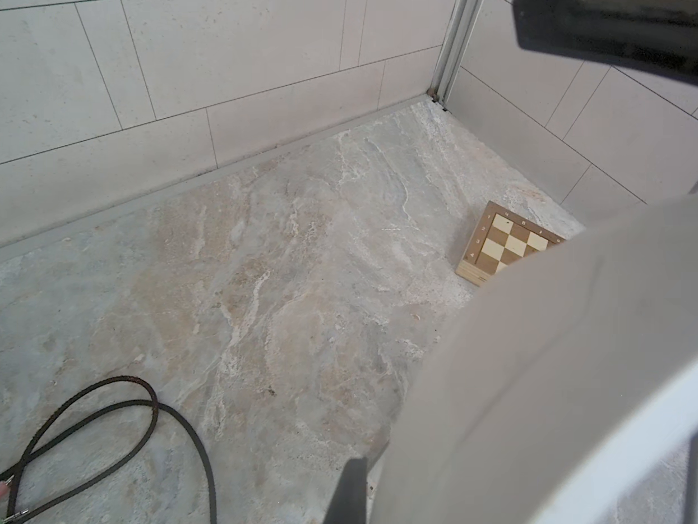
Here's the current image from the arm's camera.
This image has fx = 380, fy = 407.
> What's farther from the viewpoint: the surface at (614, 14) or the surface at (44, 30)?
surface at (44, 30)
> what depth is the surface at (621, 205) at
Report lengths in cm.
58.3
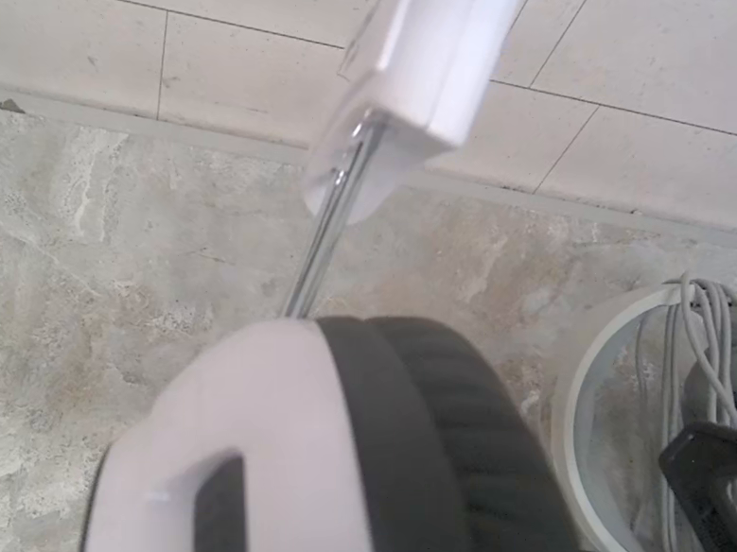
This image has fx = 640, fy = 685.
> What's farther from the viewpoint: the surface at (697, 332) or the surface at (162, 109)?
surface at (162, 109)
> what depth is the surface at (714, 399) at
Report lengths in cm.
40.2
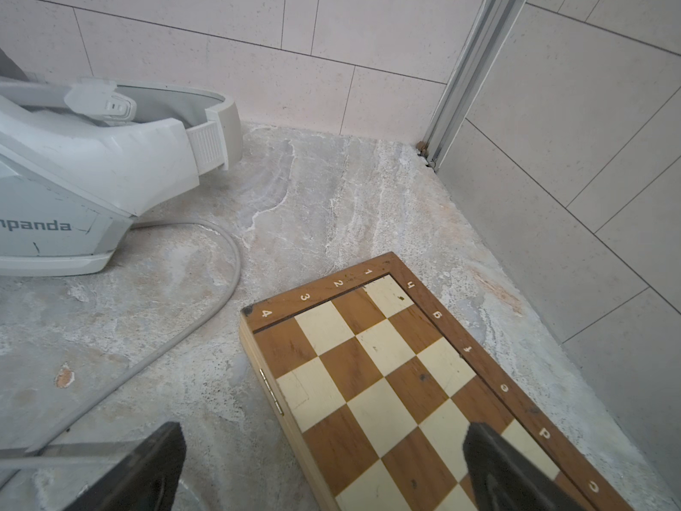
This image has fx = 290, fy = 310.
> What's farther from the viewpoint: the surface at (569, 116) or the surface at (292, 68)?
surface at (292, 68)
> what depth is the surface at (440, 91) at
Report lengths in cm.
45.1
